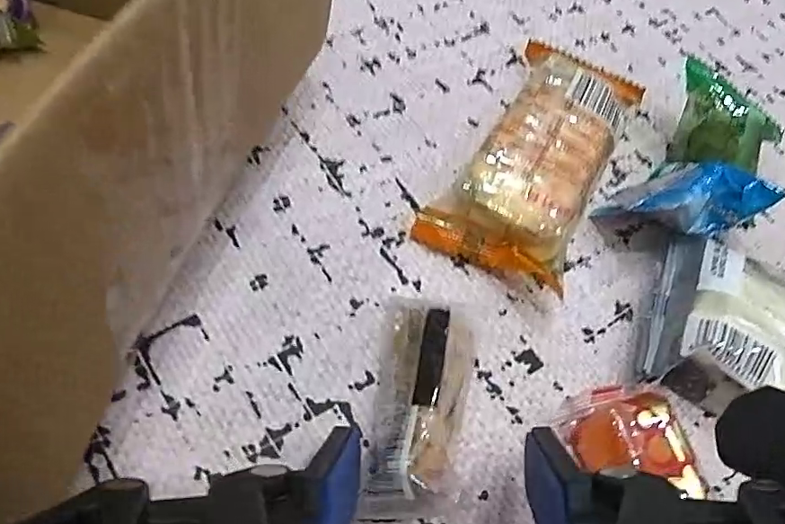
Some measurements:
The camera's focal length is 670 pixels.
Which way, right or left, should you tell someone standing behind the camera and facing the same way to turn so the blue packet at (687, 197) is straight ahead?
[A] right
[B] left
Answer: A
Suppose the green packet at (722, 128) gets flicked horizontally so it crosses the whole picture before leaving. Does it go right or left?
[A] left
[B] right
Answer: A
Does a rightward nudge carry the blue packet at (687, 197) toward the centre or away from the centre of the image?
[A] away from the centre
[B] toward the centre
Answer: A
